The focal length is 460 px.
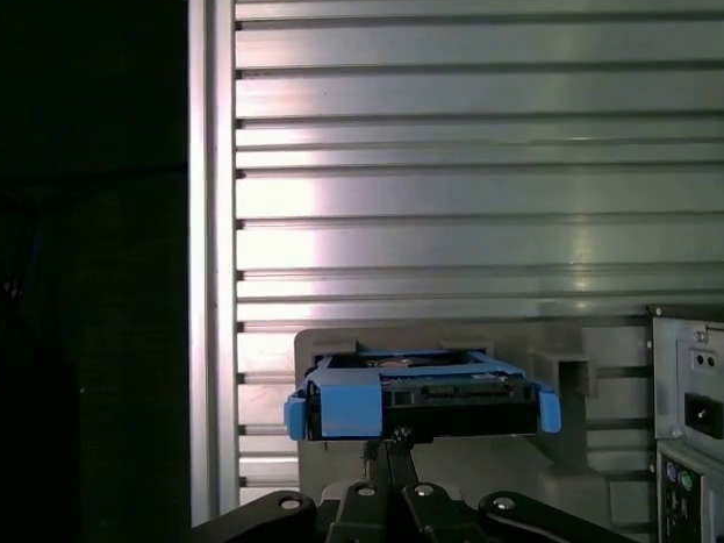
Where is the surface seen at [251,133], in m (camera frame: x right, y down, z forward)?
(-0.087, -0.108, 0.361)

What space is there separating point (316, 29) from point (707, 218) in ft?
1.111

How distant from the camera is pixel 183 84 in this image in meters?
1.181

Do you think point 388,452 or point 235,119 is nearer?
point 388,452

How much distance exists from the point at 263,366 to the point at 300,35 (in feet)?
0.857

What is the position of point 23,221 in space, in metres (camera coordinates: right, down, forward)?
(-0.794, -0.117, 1.064)

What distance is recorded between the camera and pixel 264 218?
358mm

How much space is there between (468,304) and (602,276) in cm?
10.6

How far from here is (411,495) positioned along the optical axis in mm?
111

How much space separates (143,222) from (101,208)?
0.385 feet

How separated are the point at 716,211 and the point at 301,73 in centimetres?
34.1

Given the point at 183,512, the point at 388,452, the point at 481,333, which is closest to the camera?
the point at 388,452

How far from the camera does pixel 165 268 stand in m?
1.157

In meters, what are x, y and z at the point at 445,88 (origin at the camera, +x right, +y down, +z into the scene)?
(0.065, -0.142, 0.360)

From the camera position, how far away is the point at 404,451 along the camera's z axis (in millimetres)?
154

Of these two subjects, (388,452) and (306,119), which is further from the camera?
(306,119)

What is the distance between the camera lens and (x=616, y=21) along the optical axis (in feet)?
1.180

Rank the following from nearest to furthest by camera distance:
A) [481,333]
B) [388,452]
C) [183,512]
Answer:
[388,452] → [481,333] → [183,512]

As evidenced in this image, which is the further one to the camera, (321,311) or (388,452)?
(321,311)

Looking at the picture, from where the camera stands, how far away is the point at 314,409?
0.653 feet

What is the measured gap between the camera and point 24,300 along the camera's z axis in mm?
1160

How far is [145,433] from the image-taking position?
3.751 ft

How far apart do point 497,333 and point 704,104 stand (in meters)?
0.242
